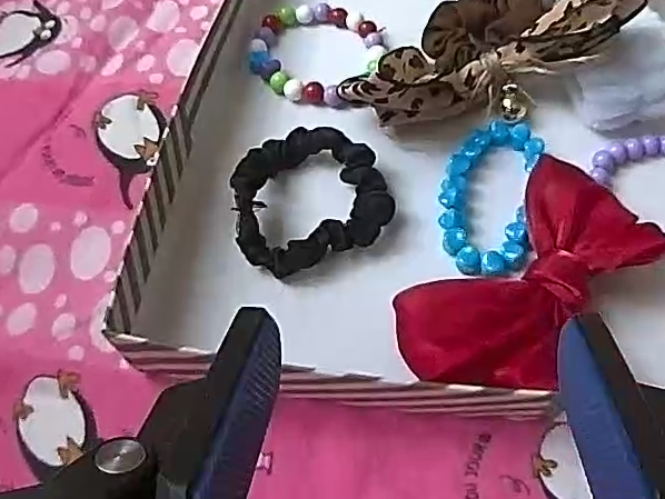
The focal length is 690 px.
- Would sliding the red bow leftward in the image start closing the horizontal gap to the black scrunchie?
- Yes
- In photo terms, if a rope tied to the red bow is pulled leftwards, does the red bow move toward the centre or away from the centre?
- Toward the centre
